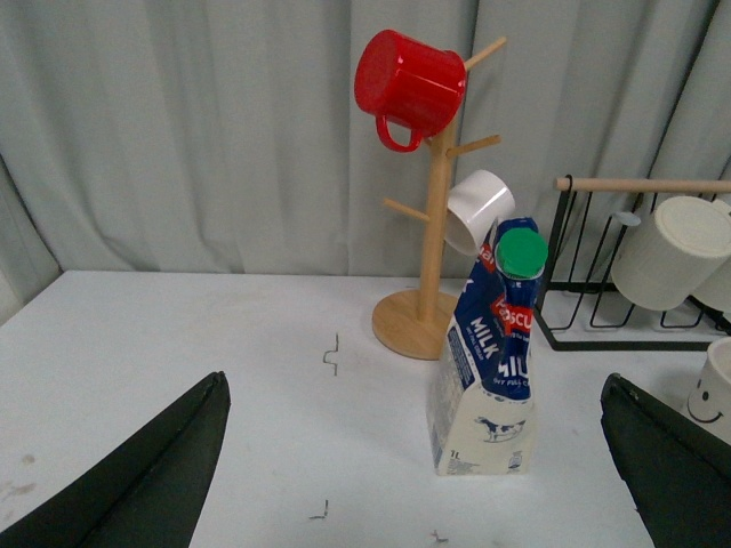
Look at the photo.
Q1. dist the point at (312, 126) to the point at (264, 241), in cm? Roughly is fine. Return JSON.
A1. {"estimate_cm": 17}

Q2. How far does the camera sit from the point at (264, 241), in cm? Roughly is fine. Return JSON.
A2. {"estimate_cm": 60}

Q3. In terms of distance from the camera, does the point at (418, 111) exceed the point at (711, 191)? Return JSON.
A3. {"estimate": false}

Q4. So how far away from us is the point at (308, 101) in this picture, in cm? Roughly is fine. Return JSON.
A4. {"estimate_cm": 49}

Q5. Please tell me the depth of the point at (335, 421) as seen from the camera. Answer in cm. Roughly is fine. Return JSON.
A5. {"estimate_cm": 42}

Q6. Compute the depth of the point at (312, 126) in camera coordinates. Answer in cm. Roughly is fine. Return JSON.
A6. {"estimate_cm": 51}

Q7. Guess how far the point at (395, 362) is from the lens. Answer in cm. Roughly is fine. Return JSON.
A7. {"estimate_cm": 49}

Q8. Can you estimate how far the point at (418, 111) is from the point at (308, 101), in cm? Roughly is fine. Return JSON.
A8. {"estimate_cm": 17}

